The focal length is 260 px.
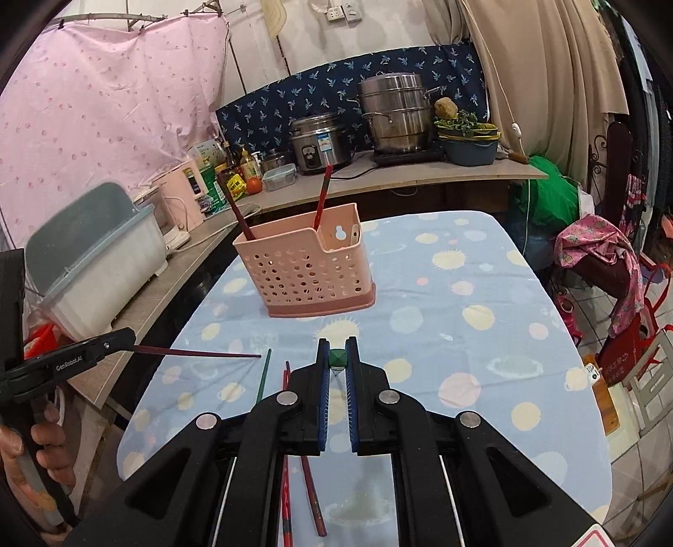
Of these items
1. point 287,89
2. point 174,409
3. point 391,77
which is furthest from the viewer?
point 287,89

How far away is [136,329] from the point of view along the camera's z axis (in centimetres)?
40.6

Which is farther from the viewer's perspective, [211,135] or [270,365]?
[211,135]

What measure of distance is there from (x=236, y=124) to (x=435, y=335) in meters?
1.489

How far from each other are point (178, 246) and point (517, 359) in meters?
0.873

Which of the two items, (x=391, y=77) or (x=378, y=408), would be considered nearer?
(x=378, y=408)

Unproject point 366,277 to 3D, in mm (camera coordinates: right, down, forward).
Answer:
(41, -7, 380)

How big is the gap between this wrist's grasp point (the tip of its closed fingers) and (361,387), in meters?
0.049

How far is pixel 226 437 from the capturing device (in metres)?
0.060

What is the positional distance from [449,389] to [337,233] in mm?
269

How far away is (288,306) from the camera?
0.418 metres

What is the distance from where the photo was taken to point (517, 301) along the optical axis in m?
0.316

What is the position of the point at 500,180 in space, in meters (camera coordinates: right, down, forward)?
(0.597, -0.377, 0.771)

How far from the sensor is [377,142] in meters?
0.928

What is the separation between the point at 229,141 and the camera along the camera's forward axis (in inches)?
49.90

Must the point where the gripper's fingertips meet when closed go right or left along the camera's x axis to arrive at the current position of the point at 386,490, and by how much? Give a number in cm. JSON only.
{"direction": "right", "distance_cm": 4.4}

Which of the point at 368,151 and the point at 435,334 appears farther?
the point at 368,151

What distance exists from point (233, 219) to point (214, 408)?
0.617 m

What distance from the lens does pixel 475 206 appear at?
862mm

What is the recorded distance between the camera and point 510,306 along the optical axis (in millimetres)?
313

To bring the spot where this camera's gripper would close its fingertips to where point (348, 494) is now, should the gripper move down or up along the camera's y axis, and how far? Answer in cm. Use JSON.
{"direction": "down", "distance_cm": 16.9}

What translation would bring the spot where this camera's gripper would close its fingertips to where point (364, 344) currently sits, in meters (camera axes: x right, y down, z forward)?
(0.034, 0.046, 0.212)

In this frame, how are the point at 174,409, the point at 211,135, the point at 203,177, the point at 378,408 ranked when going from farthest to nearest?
the point at 211,135 → the point at 203,177 → the point at 174,409 → the point at 378,408

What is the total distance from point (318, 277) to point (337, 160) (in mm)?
846

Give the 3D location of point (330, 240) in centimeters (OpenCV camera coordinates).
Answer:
(-1.2, -6.6, 40.2)

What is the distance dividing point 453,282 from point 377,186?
49.7 cm

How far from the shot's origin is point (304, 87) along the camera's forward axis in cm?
104.0
